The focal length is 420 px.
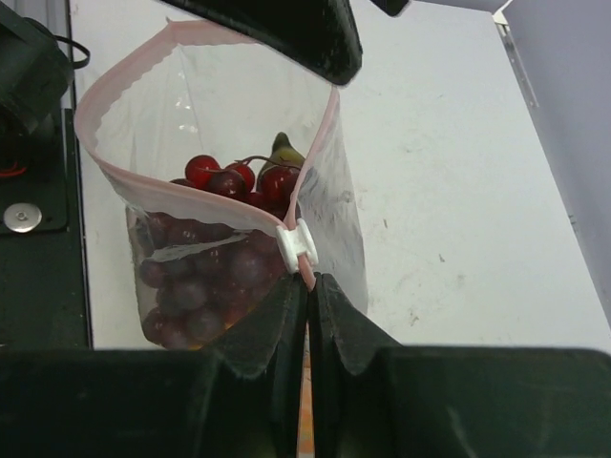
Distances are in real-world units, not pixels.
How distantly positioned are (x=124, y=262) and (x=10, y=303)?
9.9 centimetres

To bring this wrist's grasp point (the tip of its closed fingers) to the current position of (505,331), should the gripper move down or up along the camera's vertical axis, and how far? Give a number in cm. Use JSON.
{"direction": "down", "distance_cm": 12.0}

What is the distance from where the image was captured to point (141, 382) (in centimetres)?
3.2

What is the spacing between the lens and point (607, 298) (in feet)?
2.120

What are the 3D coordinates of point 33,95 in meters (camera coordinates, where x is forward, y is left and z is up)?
(0.317, 0.207, 0.101)

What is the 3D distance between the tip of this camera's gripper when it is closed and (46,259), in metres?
0.340

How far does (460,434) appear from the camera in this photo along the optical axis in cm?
2.9

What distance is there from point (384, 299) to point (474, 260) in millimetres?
158

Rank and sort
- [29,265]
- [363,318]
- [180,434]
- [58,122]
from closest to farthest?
1. [180,434]
2. [363,318]
3. [29,265]
4. [58,122]

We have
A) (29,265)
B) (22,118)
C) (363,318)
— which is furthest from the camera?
(29,265)

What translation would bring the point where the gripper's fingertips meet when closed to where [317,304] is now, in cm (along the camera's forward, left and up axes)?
(-4.4, -0.3, -0.1)

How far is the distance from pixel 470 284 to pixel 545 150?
1.070 feet

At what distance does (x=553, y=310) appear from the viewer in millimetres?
591

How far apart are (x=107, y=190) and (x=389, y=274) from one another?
335 mm

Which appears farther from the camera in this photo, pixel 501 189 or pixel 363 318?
pixel 501 189

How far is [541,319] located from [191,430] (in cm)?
65.7

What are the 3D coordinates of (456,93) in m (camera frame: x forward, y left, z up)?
(0.664, -0.246, 0.219)

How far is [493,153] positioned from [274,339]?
661 mm

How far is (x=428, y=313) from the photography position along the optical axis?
0.517m

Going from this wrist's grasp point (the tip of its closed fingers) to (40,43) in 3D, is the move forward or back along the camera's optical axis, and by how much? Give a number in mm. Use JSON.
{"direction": "forward", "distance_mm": 164}

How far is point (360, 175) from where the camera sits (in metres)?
0.549

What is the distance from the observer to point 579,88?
2.207 ft

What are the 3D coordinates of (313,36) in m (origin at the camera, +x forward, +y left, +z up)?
(0.115, -0.002, 0.054)

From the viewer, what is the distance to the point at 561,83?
700 millimetres

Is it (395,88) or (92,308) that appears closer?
(92,308)

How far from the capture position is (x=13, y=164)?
1.293 ft

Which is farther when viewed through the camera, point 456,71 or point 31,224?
point 456,71
